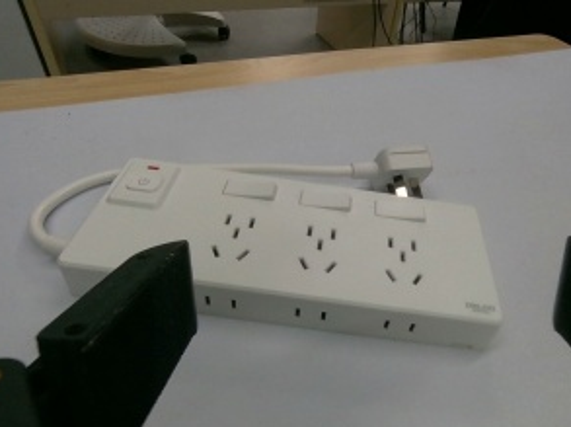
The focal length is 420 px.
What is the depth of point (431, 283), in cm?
21.2
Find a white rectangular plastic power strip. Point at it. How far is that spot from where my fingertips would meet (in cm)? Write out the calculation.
Where the fingertips would meet: at (367, 258), depth ~ 11.2 cm
White rectangular plastic power strip: at (324, 258), depth ~ 21.5 cm
Forward = object depth - fingertip depth = 21.5 - 11.2 = 10.3 cm
Right of the fingertips ~ -1.2 cm
Down from the fingertips ~ 0.6 cm
Distance = sqrt(forward**2 + right**2 + down**2) = sqrt(10.3**2 + (-1.2)**2 + 0.6**2) = 10.4 cm
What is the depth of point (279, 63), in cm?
47.6
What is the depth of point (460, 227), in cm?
24.5
